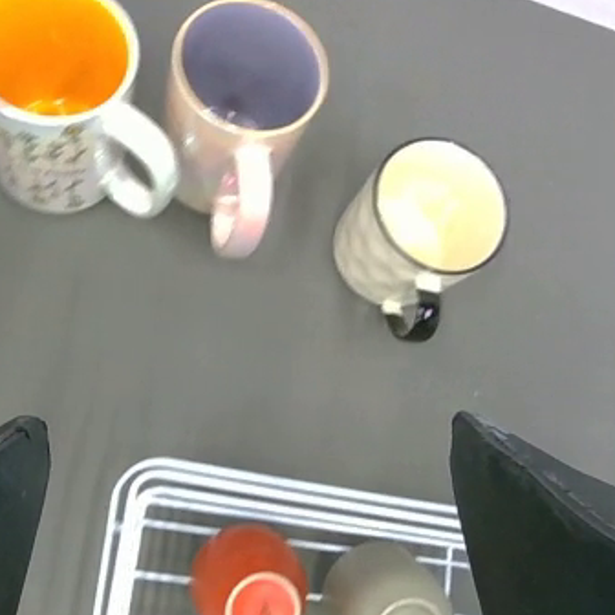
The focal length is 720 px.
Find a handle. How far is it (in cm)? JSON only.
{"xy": [242, 202], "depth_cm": 39.1}
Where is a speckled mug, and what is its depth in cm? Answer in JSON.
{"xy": [55, 163], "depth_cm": 39.5}
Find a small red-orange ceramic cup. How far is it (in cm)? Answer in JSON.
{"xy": [251, 586], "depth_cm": 35.5}
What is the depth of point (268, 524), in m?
0.446
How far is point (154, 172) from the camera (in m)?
0.385
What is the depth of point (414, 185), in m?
0.464
